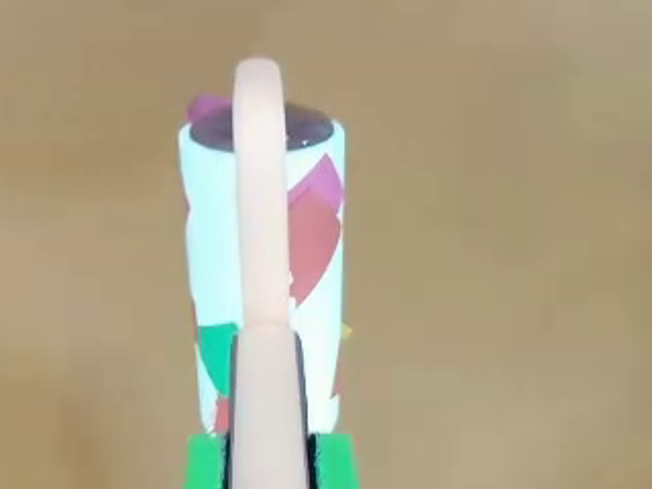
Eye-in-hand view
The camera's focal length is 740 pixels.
Query: Depth reading at point (475, 312)? In cm, please. Roughly is fine.
Result: 48 centimetres
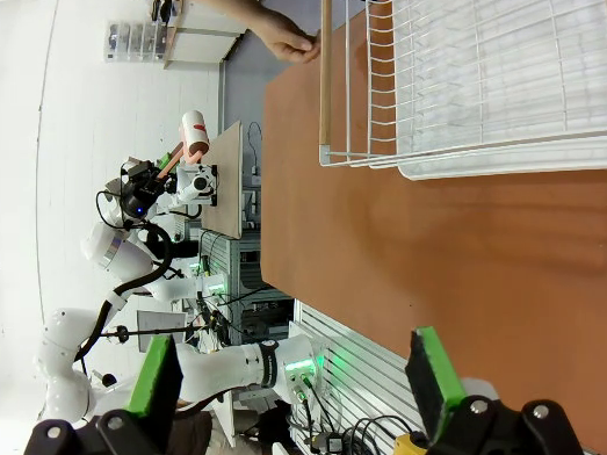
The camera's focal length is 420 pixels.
Query: Depth reading at point (47, 257)? In cm, please. Roughly is fine.
Result: 350 centimetres
